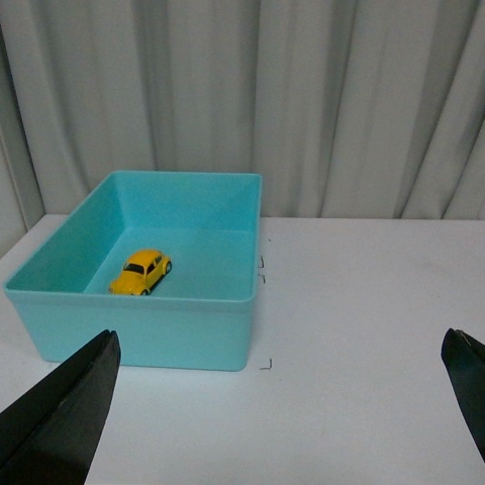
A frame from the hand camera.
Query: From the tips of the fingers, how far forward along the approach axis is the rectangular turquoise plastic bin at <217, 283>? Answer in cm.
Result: 36.2
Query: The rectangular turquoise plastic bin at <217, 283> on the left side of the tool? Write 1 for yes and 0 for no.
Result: 1
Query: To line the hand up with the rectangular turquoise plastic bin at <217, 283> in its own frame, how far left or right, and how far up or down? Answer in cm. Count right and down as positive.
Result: -3.6, 23.8
